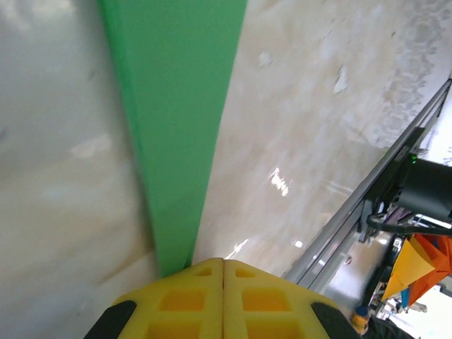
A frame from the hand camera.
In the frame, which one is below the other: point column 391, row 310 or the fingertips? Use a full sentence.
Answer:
Point column 391, row 310 appears below the fingertips in the frame.
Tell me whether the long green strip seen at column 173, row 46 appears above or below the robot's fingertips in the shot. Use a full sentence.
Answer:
In the shot, the long green strip seen at column 173, row 46 is above the robot's fingertips.
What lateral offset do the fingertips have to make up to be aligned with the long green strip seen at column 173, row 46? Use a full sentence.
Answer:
For the fingers to line up with the long green strip seen at column 173, row 46, the hand should shift 0.4 inches to the left.
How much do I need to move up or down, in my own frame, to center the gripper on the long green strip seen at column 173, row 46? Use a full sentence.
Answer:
In the gripper frame, the vertical correction needed to align with the long green strip seen at column 173, row 46 is 2.8 inches up.
